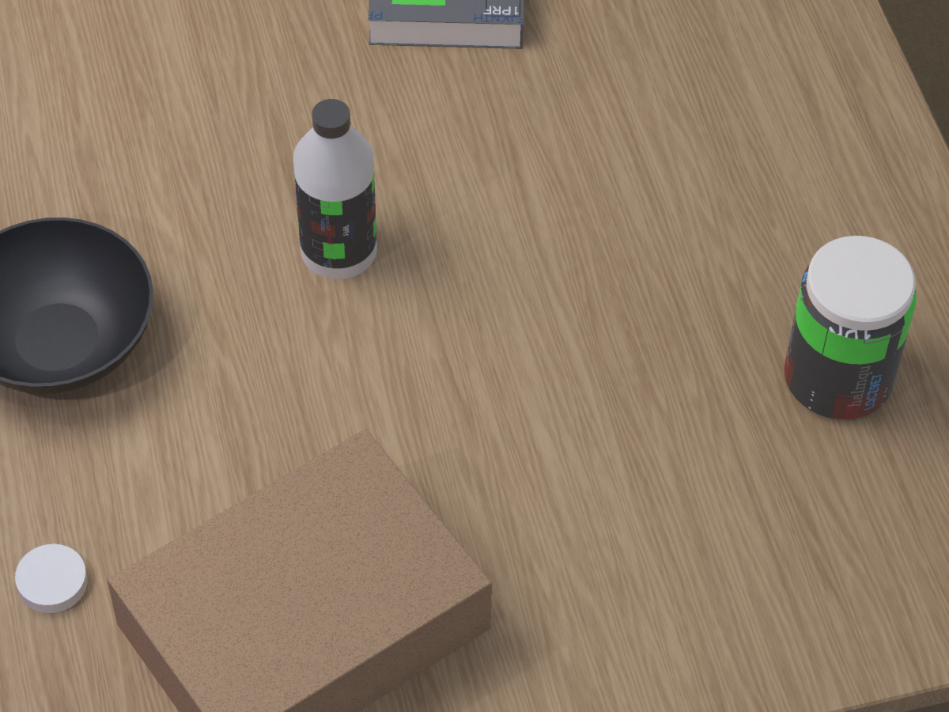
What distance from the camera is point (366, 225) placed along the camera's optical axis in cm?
200.0

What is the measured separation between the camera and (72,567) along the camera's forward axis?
1866 mm

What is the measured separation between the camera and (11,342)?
199.5 cm

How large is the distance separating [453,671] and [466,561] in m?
0.09

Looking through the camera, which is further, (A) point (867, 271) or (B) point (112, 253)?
(B) point (112, 253)

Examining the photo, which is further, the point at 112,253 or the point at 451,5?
the point at 451,5

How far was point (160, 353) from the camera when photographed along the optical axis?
199.7 cm

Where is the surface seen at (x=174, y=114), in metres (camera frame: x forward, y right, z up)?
(2.141, -0.263, 0.212)

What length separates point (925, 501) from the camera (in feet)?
6.31

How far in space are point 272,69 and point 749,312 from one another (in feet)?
1.59

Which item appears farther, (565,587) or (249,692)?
(565,587)

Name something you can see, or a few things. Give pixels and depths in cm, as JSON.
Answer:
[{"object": "bottle", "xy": [335, 195], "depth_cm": 194.8}, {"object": "bowl", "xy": [68, 304], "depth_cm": 201.9}]

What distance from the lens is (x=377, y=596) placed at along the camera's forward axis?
1.79m

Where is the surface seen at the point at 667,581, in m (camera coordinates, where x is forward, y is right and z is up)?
(1.880, 0.148, -0.174)

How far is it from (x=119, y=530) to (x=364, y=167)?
0.35 metres

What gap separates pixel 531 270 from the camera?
2049 mm

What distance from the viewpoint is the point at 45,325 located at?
200.6 cm

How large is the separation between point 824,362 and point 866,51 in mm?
407
